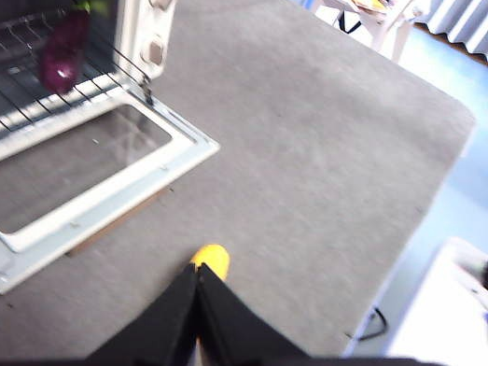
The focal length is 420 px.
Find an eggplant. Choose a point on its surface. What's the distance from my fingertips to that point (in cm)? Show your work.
Where the fingertips would meet: pixel (199, 293), depth ≈ 12.3 cm
Eggplant: pixel (63, 50), depth ≈ 45.7 cm
Ahead = object depth - fingertip depth = 45.7 - 12.3 = 33.4 cm
Right of the fingertips ≈ -14.3 cm
Down from the fingertips ≈ -18.1 cm
Distance = sqrt(ahead^2 + right^2 + down^2) = sqrt(33.4^2 + (-14.3)^2 + (-18.1)^2) = 40.6 cm
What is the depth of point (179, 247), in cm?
46.1
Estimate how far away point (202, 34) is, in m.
0.772
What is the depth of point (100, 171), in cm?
50.8
